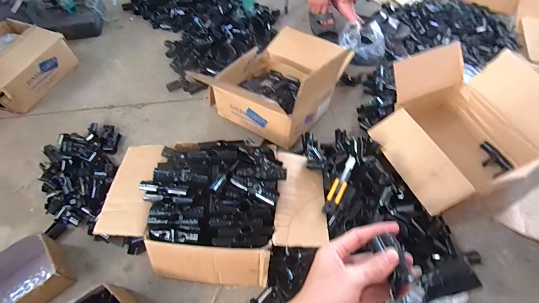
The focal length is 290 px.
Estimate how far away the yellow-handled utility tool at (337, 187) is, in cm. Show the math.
Edges: (352, 155), (327, 213)
True size parallel to the image plane: about 17.3 cm
Size in the image = sqrt((352 - 327)^2 + (213 - 155)^2) = 63 px
Distance = focal length * true size / size in the image = 290 * 17.3 / 63 = 79.6 cm
